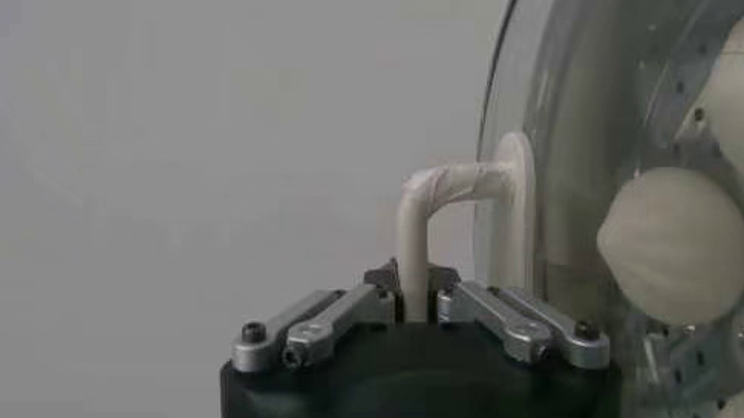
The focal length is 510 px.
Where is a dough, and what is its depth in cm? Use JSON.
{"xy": [674, 230], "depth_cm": 22.0}
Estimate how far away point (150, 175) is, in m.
0.446
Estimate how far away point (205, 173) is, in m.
0.447
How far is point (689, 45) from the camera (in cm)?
23.8
